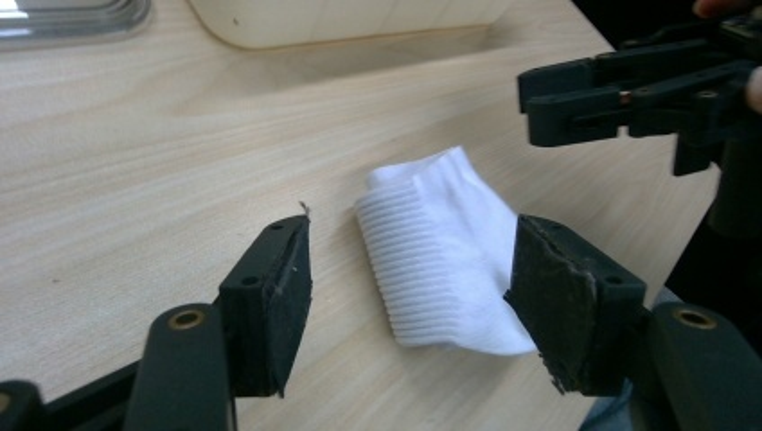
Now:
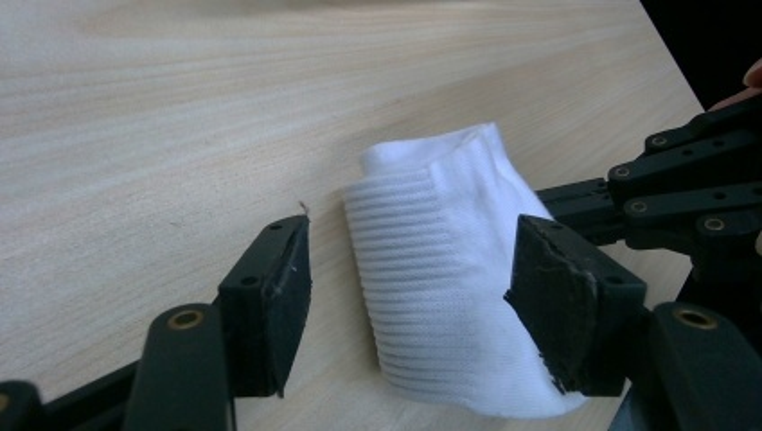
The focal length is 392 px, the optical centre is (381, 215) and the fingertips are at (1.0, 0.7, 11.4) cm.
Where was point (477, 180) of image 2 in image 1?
[446, 184]
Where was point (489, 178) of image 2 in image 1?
[455, 182]
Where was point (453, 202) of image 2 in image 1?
[431, 201]
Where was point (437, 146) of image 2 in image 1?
[419, 165]
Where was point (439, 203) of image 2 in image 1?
[421, 203]
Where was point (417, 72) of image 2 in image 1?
[408, 117]
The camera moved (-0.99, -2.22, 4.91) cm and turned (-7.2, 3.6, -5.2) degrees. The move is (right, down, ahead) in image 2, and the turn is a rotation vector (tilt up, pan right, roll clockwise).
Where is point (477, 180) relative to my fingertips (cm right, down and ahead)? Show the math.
Same point in image 1: (446, 184)
Lens distortion: small
Corrected for the turn = (446, 184) rotated by (7.2, -3.6, 5.2) degrees = (427, 139)
Disparity in x = 427 - 477 = -50 px
Pixels from centre = 427 - 381 = 46 px
Depth = (focal length * move right - pixels from centre * move ahead) / disparity = (392 * (-0.99) - 46 * 4.91) / (-50) = (-388.08 - 225.86) / (-50) = -613.94 / (-50) = 12.3 cm
Right of the camera = (x - centre x) * depth / focal length = (477 - 381) * 12.3 / 392 = 3.0 cm
Down from the camera = (y - centre y) * depth / focal length = (180 - 215) * 12.3 / 392 = -1.1 cm
Offset = (right, down, depth) - fingertips = (3.0, -1.1, 12.3) - (1.0, 0.7, 11.4) = (2.0, -1.8, 0.9) cm
Between the fingers? maybe
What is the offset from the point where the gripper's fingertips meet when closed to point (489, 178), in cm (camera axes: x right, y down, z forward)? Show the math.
Same point in image 1: (455, 182)
Lens distortion: small
Corrected for the turn = (455, 182) rotated by (7.2, -3.6, 5.2) degrees = (436, 138)
Disparity in x = 436 - 489 = -53 px
Pixels from centre = 436 - 381 = 55 px
Depth = (focal length * move right - pixels from centre * move ahead) / disparity = (392 * (-0.99) - 55 * 4.91) / (-53) = (-388.08 - 270.05) / (-53) = -658.13 / (-53) = 12.4 cm
Right of the camera = (x - centre x) * depth / focal length = (489 - 381) * 12.4 / 392 = 3.4 cm
Down from the camera = (y - centre y) * depth / focal length = (178 - 215) * 12.4 / 392 = -1.2 cm
Offset = (right, down, depth) - fingertips = (3.4, -1.2, 12.4) - (1.0, 0.7, 11.4) = (2.4, -1.9, 1.0) cm
Between the fingers? no
